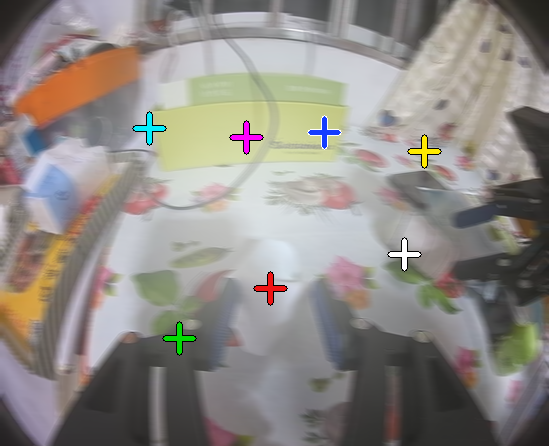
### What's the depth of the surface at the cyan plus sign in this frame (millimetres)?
About 393 mm.

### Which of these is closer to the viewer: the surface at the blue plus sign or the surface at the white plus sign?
The surface at the white plus sign.

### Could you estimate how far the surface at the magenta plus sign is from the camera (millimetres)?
About 262 mm.

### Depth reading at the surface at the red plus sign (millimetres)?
About 116 mm.

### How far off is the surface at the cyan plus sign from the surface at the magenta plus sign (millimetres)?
About 310 mm.

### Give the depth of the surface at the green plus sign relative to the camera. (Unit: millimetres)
About 67 mm.

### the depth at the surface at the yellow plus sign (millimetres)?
About 449 mm.

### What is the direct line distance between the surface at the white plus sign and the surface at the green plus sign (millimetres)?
About 210 mm.

